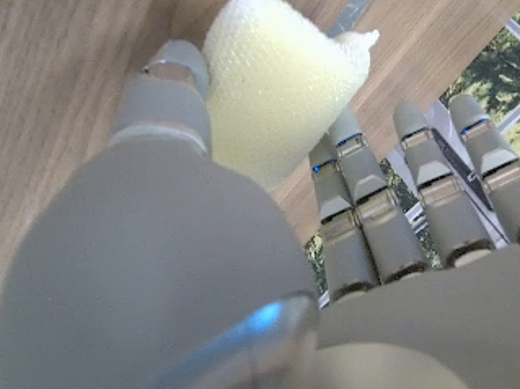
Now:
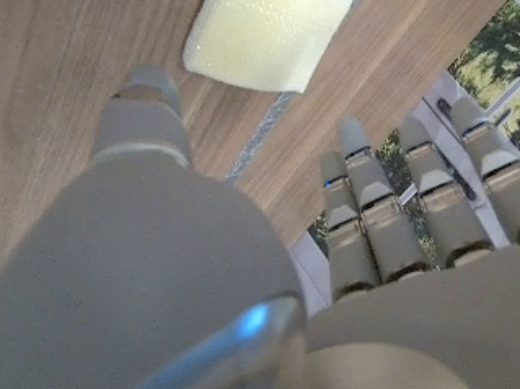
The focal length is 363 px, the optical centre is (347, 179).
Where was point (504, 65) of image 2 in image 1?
[498, 97]
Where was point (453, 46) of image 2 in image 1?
[446, 75]
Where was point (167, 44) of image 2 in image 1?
[119, 85]
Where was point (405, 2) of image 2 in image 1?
[398, 33]
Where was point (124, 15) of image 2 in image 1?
[60, 53]
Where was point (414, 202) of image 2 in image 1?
hidden
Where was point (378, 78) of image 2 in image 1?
[368, 110]
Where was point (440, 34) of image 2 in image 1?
[433, 65]
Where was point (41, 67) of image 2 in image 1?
out of view
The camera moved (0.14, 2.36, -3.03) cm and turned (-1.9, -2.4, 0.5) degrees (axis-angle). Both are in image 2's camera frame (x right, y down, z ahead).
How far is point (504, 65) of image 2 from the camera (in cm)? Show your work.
Same point in image 1: (498, 97)
Lens distortion: small, but non-square pixels can throw off triangulation
Depth by eye ~ 44.8 cm
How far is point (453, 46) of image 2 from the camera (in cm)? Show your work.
Same point in image 1: (446, 75)
Lens distortion: small, but non-square pixels can throw off triangulation
Depth by eye ~ 44.8 cm
